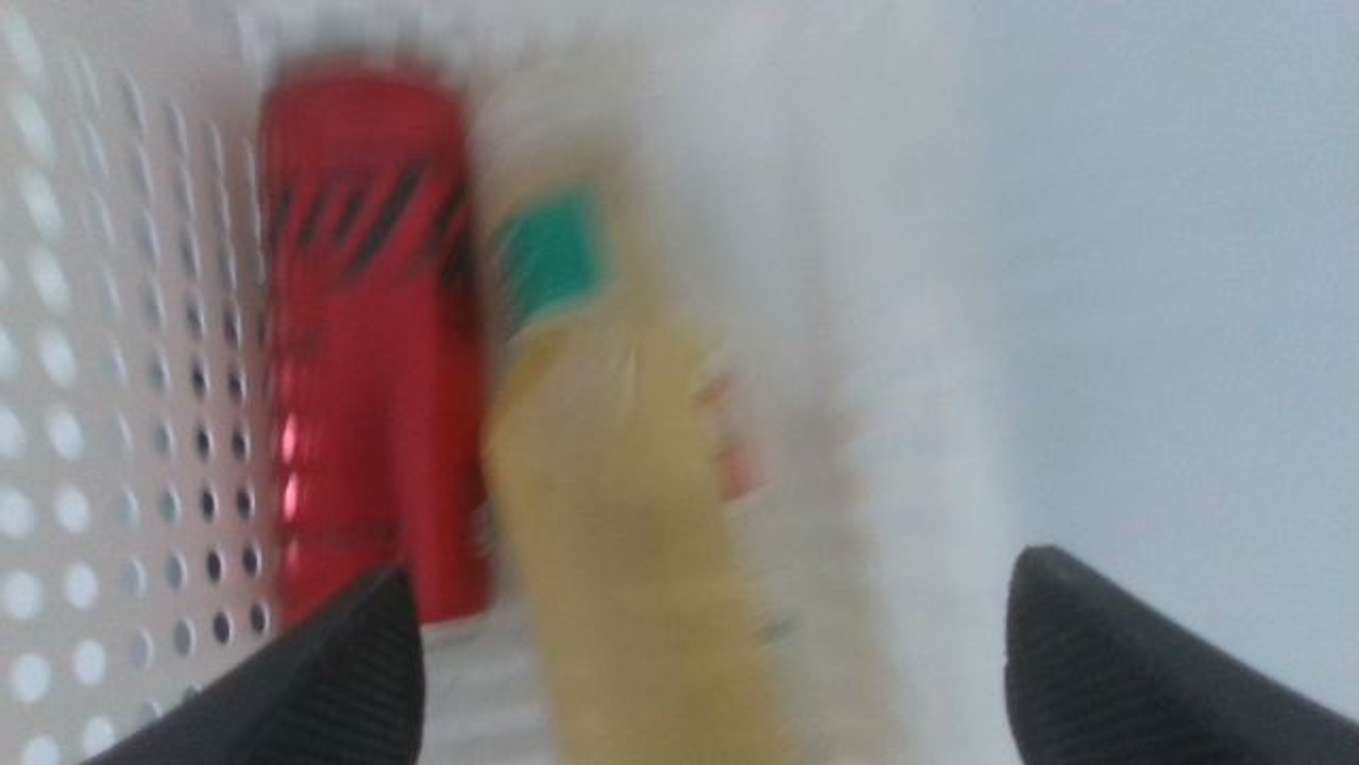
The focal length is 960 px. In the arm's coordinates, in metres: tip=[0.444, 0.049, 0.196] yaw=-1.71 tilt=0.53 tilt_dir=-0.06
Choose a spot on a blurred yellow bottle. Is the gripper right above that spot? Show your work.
Blurred yellow bottle: at (627, 532)
Where the gripper would land: (730, 573)
Error right in the picture ~ -0.024 m
Error up in the picture ~ 0.010 m
Picture right, in the arm's axes = (cos(yaw), sin(yaw)) = (cos(-1.71), sin(-1.71)) = (-0.139, -0.990)
Picture up, in the arm's axes = (-sin(yaw), cos(yaw)) = (0.990, -0.139)
Move = error right * picture right + error up * picture up = -0.024 * (-0.139, -0.990) + 0.010 * (0.990, -0.139) = (0.013, 0.022) m
New position = tip + move = (0.444, 0.049) + (0.013, 0.022) = (0.457, 0.071) m
Distance to move = sqrt(0.013**2 + 0.022**2) = 0.026 m
Lined up (within 0.02 m)? 0.026 >= 0.02, so no
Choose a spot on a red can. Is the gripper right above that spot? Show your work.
Red can: at (372, 362)
Where the gripper would land: (730, 573)
Error right in the picture ~ -0.091 m
Error up in the picture ~ 0.057 m
Picture right, in the arm's axes = (cos(yaw), sin(yaw)) = (cos(-1.71), sin(-1.71)) = (-0.139, -0.990)
Picture up, in the arm's axes = (-sin(yaw), cos(yaw)) = (0.990, -0.139)
Move = error right * picture right + error up * picture up = -0.091 * (-0.139, -0.990) + 0.057 * (0.990, -0.139) = (0.069, 0.082) m
New position = tip + move = (0.444, 0.049) + (0.069, 0.082) = (0.513, 0.131) m
Distance to move = sqrt(0.069**2 + 0.082**2) = 0.107 m
Lined up (within 0.02 m)? 0.107 >= 0.02, so no
